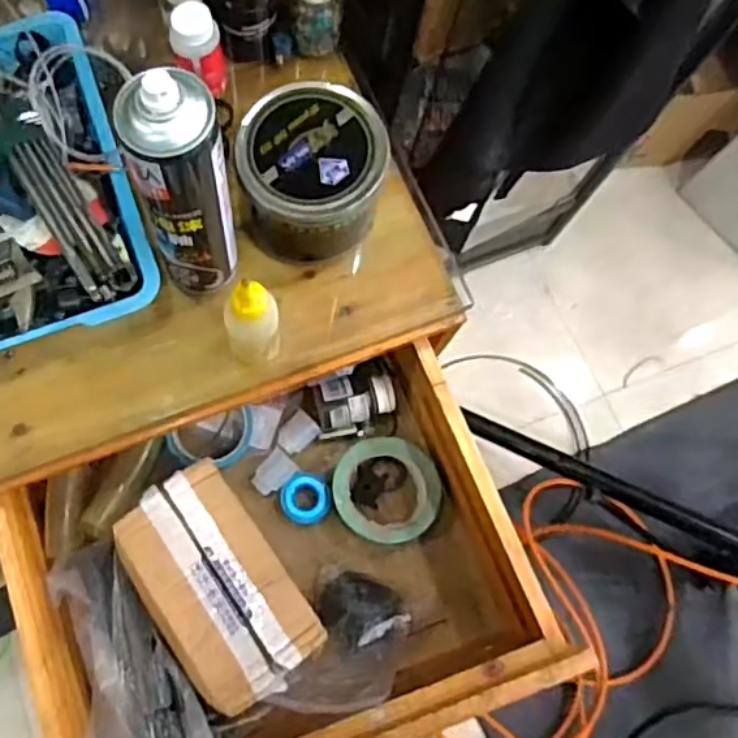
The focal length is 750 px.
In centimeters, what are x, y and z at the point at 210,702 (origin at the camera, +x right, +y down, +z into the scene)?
(-14.4, 29.7, 66.3)

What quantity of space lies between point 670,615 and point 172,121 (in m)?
1.30

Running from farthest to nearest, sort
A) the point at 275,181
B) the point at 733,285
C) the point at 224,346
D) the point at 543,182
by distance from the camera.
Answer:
the point at 733,285
the point at 543,182
the point at 224,346
the point at 275,181

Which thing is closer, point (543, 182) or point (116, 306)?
point (116, 306)

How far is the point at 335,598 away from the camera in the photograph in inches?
30.20

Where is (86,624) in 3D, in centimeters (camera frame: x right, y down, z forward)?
(-26.4, 23.8, 67.2)

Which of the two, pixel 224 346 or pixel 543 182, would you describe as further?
pixel 543 182

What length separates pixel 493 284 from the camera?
157.3cm

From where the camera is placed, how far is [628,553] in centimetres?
141.7

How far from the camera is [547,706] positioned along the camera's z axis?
4.420 feet

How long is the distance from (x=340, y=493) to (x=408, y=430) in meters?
0.11

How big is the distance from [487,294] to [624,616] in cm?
63.2

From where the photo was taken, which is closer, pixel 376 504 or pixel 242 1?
pixel 242 1

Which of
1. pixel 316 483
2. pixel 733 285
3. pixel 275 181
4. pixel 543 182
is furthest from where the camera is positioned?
pixel 733 285

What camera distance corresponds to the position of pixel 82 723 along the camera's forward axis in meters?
0.66

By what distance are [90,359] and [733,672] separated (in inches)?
48.88

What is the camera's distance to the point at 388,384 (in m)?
0.79

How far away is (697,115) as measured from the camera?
61.68 inches

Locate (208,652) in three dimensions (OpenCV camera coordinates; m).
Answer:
(-0.148, 0.258, 0.673)

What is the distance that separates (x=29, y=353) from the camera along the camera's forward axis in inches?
24.97

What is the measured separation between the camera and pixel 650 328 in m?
1.61

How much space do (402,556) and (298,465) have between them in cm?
14.2

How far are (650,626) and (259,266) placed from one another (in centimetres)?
106.3
